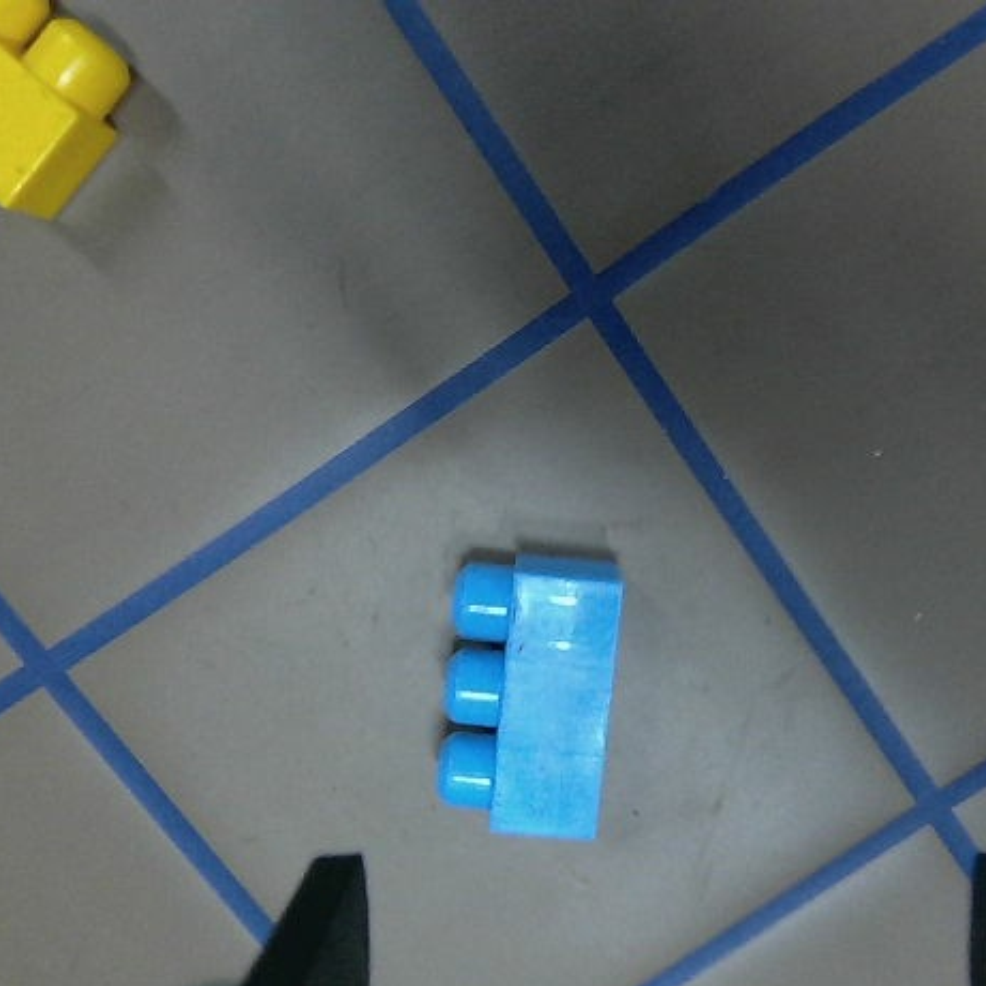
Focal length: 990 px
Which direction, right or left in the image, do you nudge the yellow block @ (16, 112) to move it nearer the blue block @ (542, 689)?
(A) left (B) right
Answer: B
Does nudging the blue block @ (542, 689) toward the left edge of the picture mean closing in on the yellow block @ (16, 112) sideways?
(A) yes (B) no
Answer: A
